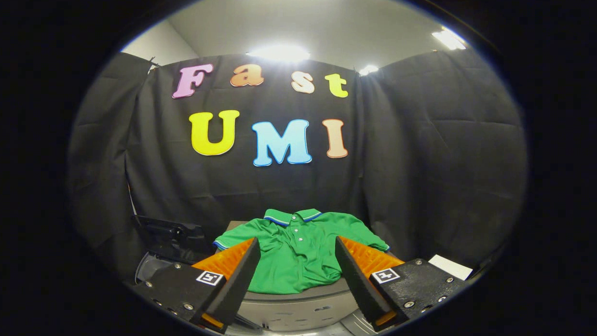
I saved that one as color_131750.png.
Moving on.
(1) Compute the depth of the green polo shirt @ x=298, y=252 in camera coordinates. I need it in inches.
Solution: 10.4 inches
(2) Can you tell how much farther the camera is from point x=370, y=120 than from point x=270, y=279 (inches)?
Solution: 34.6 inches
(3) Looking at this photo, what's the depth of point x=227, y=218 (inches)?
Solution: 34.1 inches
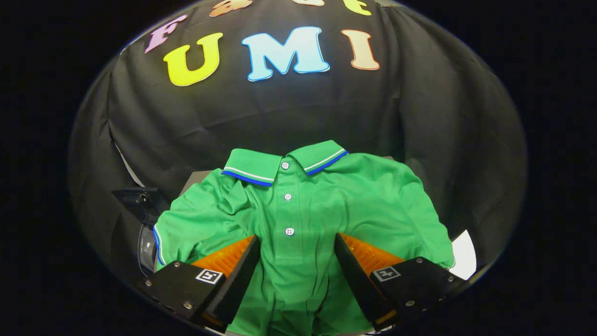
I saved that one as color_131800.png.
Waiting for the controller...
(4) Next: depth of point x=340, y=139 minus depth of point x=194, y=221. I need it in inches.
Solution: 25.1 inches
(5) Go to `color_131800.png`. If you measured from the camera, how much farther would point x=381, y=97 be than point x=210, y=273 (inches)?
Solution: 23.8 inches
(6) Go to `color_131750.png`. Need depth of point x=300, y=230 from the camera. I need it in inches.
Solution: 14.2 inches
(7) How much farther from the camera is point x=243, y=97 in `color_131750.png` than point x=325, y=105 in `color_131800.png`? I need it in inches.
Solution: 8.5 inches
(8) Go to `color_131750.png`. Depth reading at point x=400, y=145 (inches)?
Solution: 33.8 inches
